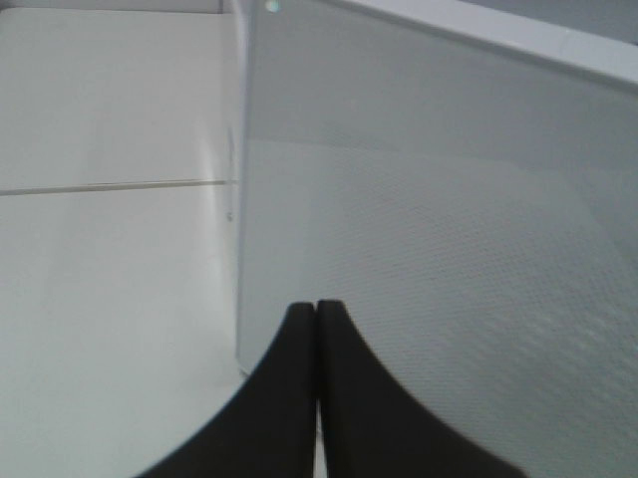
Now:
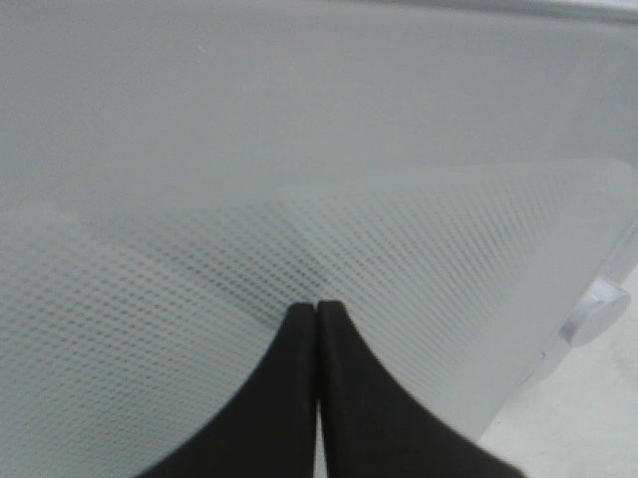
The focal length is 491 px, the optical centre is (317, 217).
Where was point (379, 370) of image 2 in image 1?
on the gripper
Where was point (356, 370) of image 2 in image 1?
on the gripper
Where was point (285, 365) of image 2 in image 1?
on the gripper
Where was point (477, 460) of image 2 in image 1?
on the gripper
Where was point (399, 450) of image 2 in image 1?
on the gripper
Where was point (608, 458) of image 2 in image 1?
out of view
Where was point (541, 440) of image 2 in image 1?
out of view
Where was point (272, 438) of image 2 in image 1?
on the gripper
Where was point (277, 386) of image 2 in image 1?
on the gripper
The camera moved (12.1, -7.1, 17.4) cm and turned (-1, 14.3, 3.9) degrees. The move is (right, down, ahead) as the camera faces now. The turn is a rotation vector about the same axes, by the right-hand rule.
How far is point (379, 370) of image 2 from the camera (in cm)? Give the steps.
Match in image 1: it moves with the camera, so can't triangulate
Estimated depth ≈ 8.6 cm
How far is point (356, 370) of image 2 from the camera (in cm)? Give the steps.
Match in image 1: it moves with the camera, so can't triangulate
Estimated depth ≈ 8.6 cm
